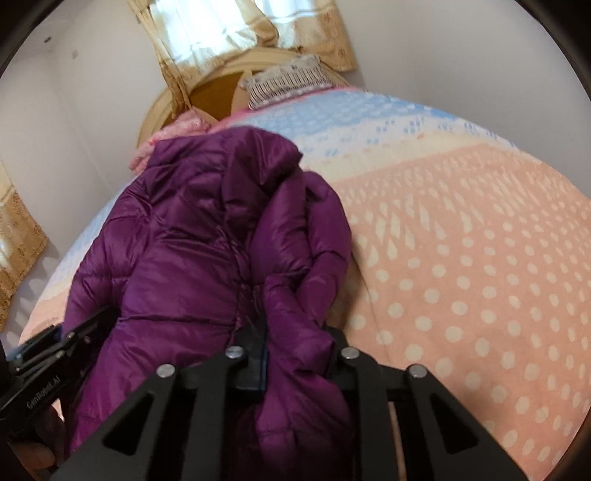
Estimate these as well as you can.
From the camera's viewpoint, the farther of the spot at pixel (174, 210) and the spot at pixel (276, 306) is the spot at pixel (174, 210).
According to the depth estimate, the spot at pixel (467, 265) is 11 cm from the camera.
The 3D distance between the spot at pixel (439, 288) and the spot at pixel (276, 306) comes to 9 cm.
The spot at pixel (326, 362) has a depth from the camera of 7 cm.
